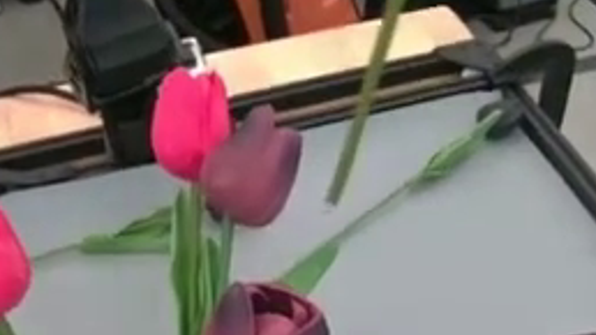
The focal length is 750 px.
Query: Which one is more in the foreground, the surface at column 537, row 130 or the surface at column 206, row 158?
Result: surface at column 206, row 158
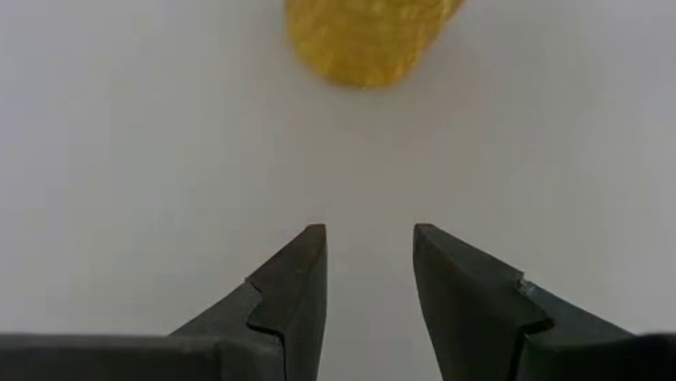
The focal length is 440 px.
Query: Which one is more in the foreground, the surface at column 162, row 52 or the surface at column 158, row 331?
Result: surface at column 158, row 331
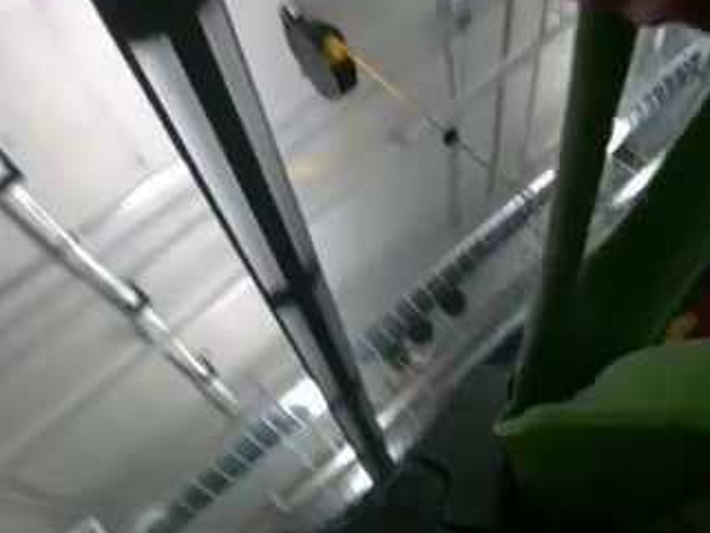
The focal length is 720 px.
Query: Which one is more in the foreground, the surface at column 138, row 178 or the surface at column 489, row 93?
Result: surface at column 138, row 178
